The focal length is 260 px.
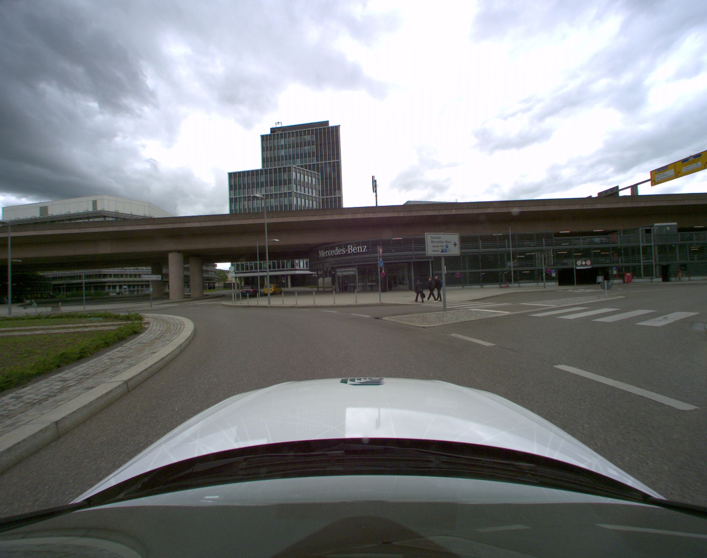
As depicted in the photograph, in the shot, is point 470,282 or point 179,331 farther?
point 470,282

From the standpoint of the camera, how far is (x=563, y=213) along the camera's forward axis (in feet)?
127

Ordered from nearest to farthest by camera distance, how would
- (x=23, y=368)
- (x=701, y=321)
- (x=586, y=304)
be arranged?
(x=23, y=368) → (x=701, y=321) → (x=586, y=304)

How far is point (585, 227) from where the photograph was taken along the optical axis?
40076 mm

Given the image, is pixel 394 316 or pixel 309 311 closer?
pixel 394 316

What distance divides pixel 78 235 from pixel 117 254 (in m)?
5.04

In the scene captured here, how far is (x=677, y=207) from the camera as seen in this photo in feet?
126

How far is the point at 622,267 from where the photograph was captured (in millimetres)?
39751

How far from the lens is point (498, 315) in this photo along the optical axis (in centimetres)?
1039

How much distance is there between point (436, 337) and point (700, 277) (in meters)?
51.4

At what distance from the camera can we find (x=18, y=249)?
4330cm

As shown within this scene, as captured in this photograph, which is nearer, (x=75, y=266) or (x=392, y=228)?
(x=392, y=228)

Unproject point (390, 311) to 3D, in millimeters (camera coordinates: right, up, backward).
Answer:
(1643, -1700, -13480)

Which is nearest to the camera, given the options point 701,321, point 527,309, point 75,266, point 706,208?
point 701,321

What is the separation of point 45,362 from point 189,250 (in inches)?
1744

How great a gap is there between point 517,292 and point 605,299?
382 inches

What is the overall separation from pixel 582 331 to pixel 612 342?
1196mm

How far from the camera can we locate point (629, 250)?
114 ft

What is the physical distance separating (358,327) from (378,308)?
6032 mm

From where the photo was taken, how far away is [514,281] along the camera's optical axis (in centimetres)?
3417

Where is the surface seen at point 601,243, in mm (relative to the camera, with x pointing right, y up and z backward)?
(32028, 4451, -34849)

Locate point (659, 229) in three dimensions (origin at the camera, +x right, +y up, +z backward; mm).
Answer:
(42389, 6738, -37219)

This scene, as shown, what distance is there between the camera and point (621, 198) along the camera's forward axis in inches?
1418
